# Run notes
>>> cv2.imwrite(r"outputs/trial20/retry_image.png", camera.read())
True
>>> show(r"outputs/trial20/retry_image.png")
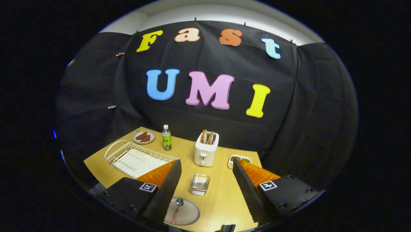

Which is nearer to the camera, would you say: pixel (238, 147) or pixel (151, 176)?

pixel (151, 176)

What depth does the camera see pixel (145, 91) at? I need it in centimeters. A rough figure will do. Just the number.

82

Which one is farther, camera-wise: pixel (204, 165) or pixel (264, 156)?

pixel (264, 156)

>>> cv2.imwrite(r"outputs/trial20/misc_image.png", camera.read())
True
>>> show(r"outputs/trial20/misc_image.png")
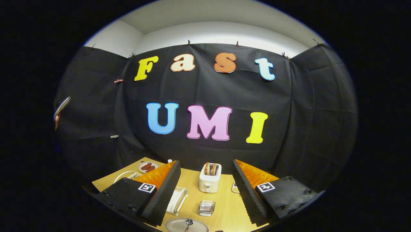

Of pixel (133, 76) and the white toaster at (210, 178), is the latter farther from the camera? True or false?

false

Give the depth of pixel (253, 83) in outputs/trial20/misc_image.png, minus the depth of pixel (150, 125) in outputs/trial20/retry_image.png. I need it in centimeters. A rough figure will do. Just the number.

-18

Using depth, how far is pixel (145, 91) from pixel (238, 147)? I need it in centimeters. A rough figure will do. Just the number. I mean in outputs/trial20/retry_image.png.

106

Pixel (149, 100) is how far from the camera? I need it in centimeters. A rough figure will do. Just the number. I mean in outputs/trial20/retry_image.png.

85

